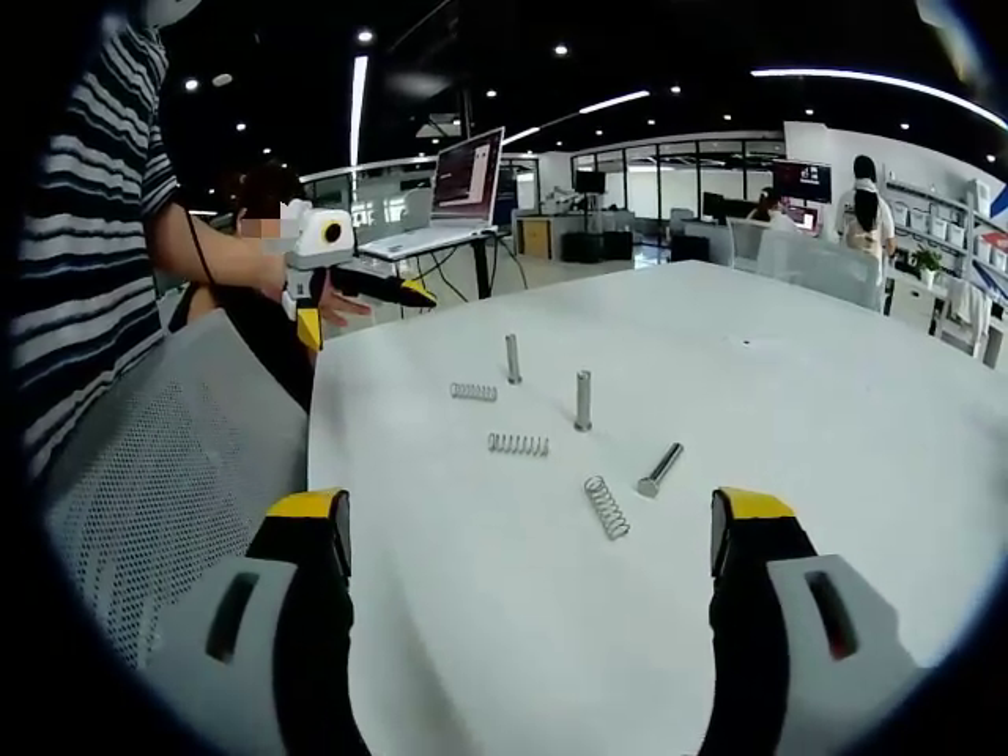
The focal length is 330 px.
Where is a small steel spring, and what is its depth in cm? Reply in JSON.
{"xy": [498, 441], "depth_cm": 30.5}
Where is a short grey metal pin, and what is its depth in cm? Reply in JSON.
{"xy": [649, 484], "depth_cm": 22.4}
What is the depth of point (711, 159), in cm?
387.2
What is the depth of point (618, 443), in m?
0.290
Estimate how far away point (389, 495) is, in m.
0.242
